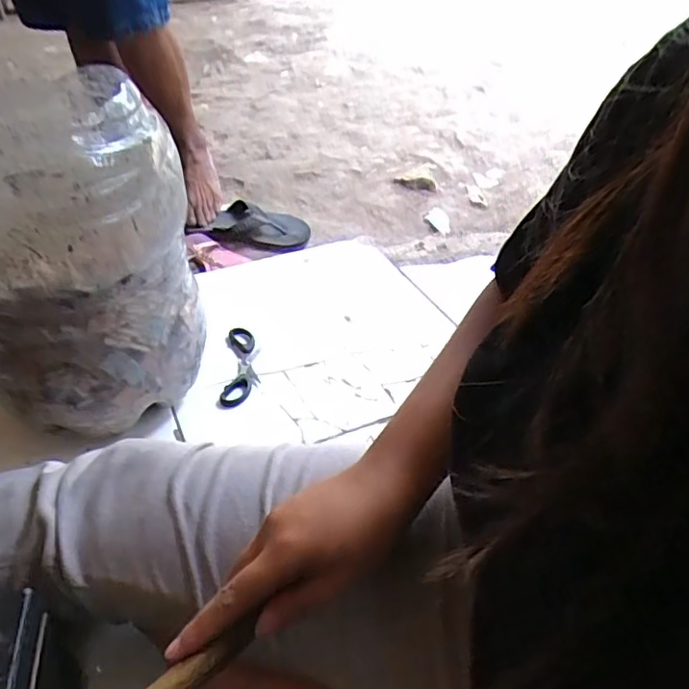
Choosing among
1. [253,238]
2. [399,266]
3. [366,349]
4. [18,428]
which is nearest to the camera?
[18,428]

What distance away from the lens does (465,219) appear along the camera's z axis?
4.227 ft

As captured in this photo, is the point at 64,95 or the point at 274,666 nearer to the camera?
the point at 274,666

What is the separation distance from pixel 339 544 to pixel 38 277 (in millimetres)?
349

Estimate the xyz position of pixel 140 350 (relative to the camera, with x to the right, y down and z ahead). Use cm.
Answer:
(-20.5, 0.6, 58.2)

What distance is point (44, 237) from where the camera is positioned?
1.525 ft

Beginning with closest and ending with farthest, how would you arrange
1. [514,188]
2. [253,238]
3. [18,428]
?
1. [18,428]
2. [253,238]
3. [514,188]

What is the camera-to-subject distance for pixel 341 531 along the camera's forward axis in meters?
0.312

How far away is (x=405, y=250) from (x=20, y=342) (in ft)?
2.263

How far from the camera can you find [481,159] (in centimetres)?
152.2

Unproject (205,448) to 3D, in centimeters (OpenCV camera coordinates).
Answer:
(-10.8, 8.1, 45.3)

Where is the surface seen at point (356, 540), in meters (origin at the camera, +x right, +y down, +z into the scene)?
(0.007, 0.106, 0.315)

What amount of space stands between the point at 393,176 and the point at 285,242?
1.284ft

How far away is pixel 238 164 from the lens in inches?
60.74

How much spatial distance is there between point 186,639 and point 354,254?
31.68 inches

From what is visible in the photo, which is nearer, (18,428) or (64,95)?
(64,95)

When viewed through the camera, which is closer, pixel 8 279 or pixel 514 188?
pixel 8 279

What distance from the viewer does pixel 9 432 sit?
67.0cm

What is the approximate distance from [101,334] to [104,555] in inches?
8.81

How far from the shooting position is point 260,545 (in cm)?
31.4

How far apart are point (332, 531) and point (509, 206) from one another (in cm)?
112.5

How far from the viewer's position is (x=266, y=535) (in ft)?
1.032

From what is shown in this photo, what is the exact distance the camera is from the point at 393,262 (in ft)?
3.296
